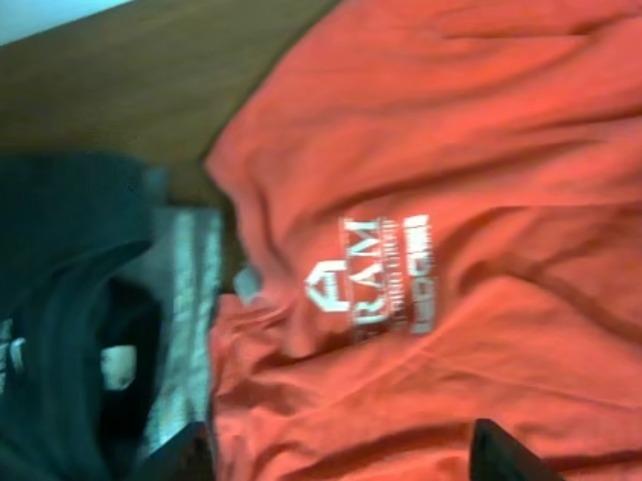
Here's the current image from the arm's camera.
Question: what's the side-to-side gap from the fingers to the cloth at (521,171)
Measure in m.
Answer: It's 0.130 m right.

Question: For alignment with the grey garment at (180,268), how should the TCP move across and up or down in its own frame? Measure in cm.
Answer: Shift 11.8 cm left and 8.1 cm down.

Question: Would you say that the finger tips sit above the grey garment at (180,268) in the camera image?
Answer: No.

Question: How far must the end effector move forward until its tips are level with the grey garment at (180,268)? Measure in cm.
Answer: Estimated 24.6 cm.

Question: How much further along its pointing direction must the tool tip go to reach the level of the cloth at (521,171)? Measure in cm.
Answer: About 29.1 cm, forward only.

